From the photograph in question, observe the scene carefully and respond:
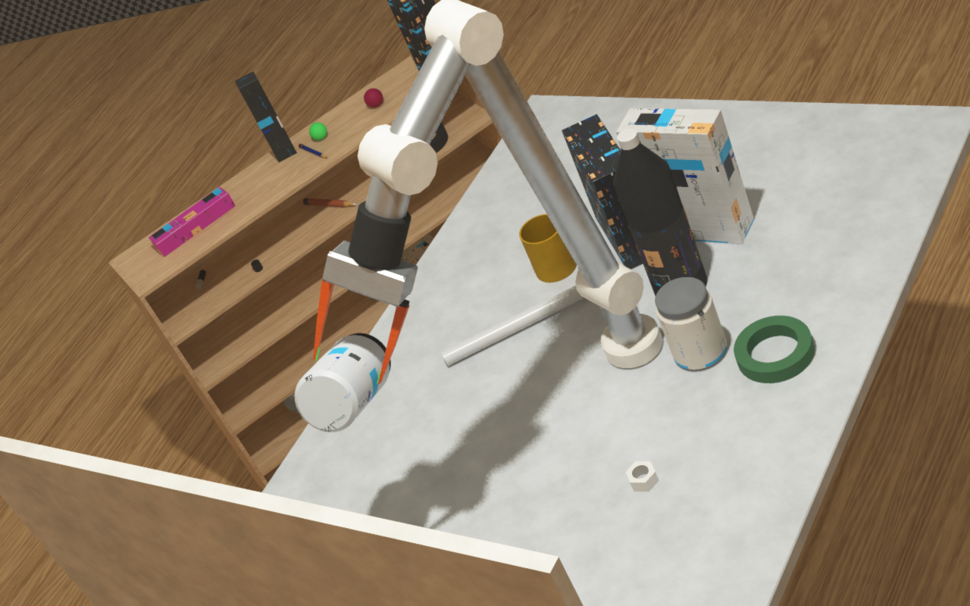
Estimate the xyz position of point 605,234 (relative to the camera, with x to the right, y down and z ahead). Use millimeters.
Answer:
(204, -116, 2641)

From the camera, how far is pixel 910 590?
298.2cm

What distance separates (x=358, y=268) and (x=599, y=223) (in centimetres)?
75.9

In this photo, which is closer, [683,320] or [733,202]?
[683,320]

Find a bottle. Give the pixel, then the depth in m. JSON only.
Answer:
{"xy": [655, 213], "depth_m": 2.333}

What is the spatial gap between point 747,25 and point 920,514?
1.887 meters

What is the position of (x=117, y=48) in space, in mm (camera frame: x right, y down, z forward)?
(-1374, -950, 5816)

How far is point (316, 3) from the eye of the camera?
5.536m

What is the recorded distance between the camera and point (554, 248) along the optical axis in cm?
255.2

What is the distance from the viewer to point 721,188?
2.432 metres

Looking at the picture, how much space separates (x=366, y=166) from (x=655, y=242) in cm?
58.9

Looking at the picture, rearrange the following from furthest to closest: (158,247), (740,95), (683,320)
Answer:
(740,95)
(158,247)
(683,320)

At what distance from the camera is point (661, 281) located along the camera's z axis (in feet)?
7.966

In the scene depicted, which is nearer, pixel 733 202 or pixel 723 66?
pixel 733 202

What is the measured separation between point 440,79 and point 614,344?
61.1 cm

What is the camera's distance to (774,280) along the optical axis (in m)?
2.419

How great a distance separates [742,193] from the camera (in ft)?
8.163

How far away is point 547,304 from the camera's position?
8.279ft
